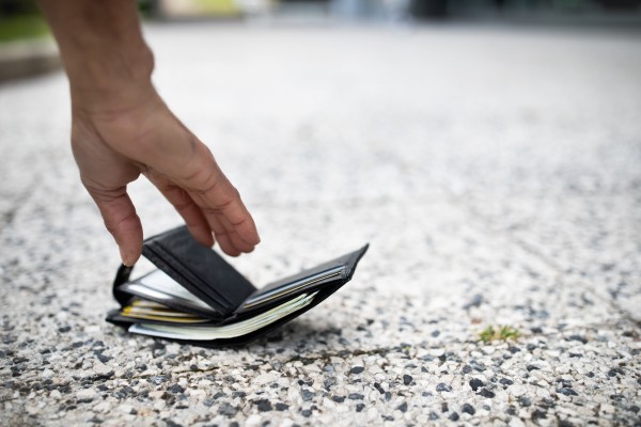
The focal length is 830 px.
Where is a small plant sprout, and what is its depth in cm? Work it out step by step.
Pixel: (499, 333)
Edges: (479, 334), (519, 332)
Apparent span = √((519 − 479)² + (334 − 332)²) = 40 px
Real span ≈ 2.9 cm
Depth = focal length × real span ÷ apparent span = 830 × 2.9 ÷ 40 = 60.2 cm
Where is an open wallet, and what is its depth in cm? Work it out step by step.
Pixel: (216, 295)
Edges: (113, 295), (350, 278)
Apparent span = √((350 − 113)² + (295 − 278)²) = 238 px
Real span ≈ 16.3 cm
Depth = focal length × real span ÷ apparent span = 830 × 16.3 ÷ 238 = 56.8 cm
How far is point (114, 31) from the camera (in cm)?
46.1
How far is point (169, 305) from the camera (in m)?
0.56
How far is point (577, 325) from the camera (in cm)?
59.9
